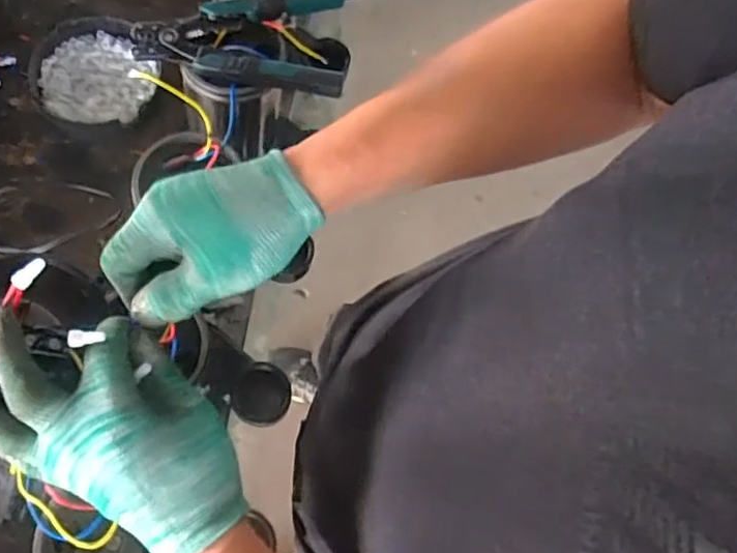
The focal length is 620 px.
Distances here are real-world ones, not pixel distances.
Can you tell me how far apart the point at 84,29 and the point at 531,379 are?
0.620 metres

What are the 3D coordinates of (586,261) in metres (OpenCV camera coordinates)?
(0.084, -0.007, 0.274)

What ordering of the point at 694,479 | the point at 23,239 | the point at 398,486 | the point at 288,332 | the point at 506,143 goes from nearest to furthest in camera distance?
the point at 694,479
the point at 398,486
the point at 506,143
the point at 23,239
the point at 288,332

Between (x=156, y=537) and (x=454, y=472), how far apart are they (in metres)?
0.162

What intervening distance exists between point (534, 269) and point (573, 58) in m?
0.151

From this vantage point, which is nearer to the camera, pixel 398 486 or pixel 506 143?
pixel 398 486

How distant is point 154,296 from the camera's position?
33.3 cm

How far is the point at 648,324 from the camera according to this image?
0.243 metres

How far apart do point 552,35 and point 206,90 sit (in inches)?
10.45

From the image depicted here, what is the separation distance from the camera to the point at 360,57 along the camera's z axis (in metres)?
1.735

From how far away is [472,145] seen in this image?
0.392 m

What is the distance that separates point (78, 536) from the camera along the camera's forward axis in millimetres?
369

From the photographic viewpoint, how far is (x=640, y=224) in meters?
0.253

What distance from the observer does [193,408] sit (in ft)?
1.141

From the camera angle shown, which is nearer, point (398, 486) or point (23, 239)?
point (398, 486)

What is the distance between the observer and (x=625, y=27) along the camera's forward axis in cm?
37.9

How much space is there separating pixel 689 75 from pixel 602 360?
19.0 cm

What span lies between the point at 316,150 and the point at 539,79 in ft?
0.451

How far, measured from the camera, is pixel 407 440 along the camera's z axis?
346 mm

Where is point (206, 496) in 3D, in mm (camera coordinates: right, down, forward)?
(-89, 119, 334)

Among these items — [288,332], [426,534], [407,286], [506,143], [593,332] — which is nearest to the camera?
[593,332]

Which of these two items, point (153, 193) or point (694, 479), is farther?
point (153, 193)

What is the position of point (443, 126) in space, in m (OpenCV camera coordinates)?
(0.041, -0.088, 0.374)
